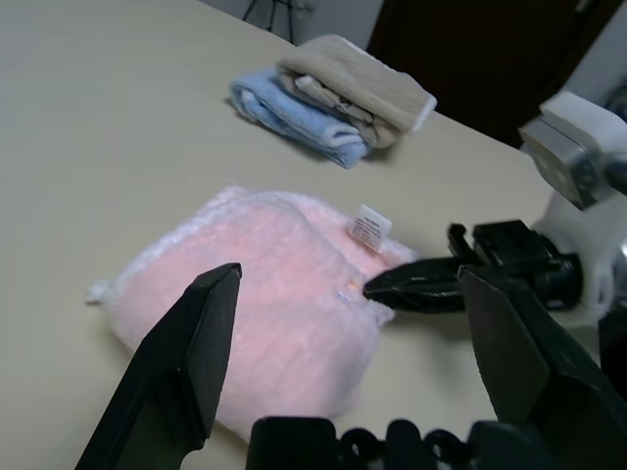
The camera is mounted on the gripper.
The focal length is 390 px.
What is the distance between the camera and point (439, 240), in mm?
365mm.

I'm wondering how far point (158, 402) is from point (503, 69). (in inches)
78.2in.

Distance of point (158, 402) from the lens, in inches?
2.9in.

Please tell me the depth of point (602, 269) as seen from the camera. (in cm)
21.8cm.

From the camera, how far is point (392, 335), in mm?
269mm.

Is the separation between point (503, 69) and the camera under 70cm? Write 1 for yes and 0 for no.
0

